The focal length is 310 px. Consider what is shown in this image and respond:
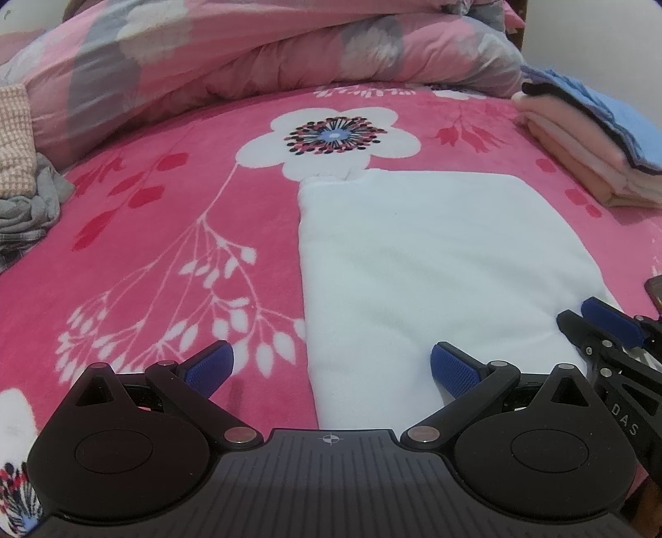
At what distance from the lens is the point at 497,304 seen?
0.542ft

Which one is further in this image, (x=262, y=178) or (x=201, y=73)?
(x=201, y=73)

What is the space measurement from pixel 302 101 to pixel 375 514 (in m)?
0.571

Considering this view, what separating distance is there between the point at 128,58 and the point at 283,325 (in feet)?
1.622

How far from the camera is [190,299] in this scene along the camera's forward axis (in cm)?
21.1

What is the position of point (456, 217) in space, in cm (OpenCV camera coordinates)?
(9.4, -4.2, 21.8)

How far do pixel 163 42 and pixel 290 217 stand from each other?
393mm

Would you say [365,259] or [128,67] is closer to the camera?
[365,259]

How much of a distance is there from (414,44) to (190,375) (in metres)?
0.679

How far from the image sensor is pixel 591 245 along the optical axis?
24.4 cm

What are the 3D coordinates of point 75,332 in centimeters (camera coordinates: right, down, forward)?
(-20.7, 4.8, 18.3)

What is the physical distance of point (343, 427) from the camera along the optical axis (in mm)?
126

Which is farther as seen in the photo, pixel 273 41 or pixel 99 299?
pixel 273 41

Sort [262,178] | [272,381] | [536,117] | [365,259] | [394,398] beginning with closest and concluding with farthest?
1. [394,398]
2. [272,381]
3. [365,259]
4. [262,178]
5. [536,117]

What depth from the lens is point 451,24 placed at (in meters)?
0.500

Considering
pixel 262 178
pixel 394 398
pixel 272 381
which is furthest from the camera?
pixel 262 178

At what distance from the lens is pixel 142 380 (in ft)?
0.265

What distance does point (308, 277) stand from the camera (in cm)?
19.1

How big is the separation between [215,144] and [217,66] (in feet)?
0.647

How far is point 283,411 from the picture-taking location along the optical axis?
0.511 ft

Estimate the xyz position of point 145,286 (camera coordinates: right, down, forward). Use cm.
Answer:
(-15.1, 1.1, 22.0)

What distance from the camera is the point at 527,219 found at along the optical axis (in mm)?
215

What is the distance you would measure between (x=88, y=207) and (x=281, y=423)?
0.379 m
